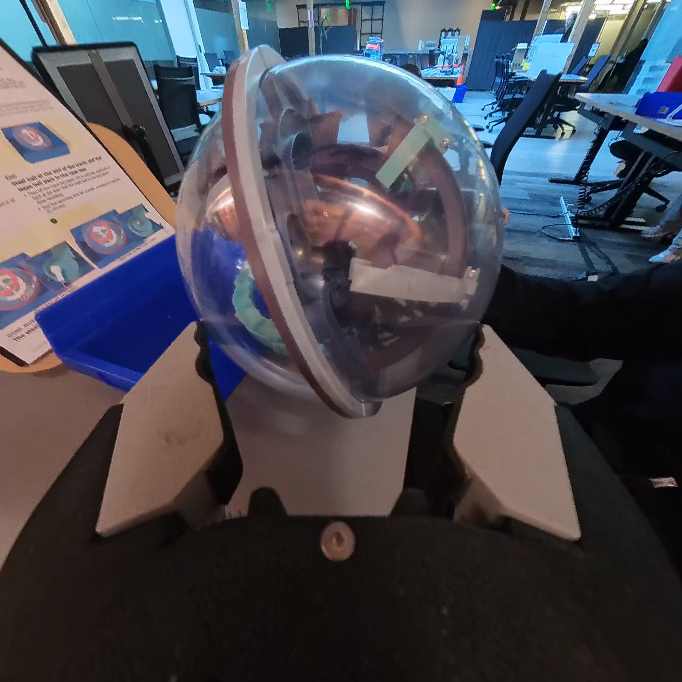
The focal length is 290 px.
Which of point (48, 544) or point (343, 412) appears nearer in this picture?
point (48, 544)

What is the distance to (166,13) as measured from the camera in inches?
195.56

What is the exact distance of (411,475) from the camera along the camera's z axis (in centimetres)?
42.0

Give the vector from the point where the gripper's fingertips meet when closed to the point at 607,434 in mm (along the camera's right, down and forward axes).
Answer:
(282, 114, 150)

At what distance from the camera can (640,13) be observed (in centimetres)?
456.7

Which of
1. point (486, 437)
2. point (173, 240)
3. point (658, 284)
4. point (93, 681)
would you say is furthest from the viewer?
point (173, 240)

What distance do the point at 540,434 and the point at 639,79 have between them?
24.337ft

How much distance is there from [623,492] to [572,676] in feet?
0.131

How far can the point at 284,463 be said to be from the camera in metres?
0.303

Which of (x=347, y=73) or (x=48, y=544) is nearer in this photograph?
(x=48, y=544)

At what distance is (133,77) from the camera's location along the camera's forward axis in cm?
74.2

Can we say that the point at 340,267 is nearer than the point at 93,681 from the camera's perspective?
No

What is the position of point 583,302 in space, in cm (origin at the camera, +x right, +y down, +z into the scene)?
(32.4, -5.1, 38.2)

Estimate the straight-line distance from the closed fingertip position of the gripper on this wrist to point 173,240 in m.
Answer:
0.424

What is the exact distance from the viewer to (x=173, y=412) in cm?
7.9

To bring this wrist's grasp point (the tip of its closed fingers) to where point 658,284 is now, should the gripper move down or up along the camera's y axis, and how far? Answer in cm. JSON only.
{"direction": "up", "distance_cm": 5.1}

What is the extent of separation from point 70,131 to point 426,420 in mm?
705

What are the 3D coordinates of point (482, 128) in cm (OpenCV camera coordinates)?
(243.4, -366.2, 492.0)

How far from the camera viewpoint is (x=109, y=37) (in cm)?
446.7

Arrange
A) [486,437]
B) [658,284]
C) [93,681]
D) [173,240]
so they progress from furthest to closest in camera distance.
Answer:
[173,240] → [658,284] → [486,437] → [93,681]

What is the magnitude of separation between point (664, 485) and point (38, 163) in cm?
75.7

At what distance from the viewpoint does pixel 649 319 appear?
33.2 cm

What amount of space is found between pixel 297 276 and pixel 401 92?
0.080m

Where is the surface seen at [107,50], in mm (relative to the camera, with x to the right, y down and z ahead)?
(-556, -691, 680)

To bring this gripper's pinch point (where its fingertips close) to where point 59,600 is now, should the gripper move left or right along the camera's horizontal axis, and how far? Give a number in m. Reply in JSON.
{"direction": "left", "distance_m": 0.045}

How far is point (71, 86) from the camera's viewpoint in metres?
0.640

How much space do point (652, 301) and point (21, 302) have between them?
73.7 centimetres
